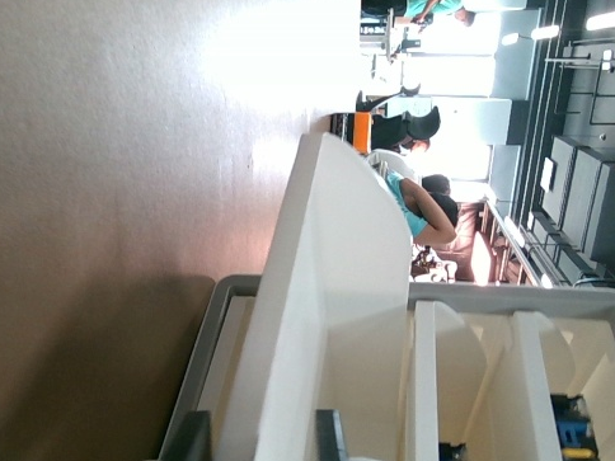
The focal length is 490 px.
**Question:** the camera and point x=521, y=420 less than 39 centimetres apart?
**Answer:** yes

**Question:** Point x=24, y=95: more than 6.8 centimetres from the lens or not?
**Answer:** yes

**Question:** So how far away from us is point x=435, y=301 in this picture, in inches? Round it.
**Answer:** 13

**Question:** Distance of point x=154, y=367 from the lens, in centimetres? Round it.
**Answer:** 27

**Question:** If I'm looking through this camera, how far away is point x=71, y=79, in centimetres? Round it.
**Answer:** 19

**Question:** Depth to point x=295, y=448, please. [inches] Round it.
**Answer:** 8

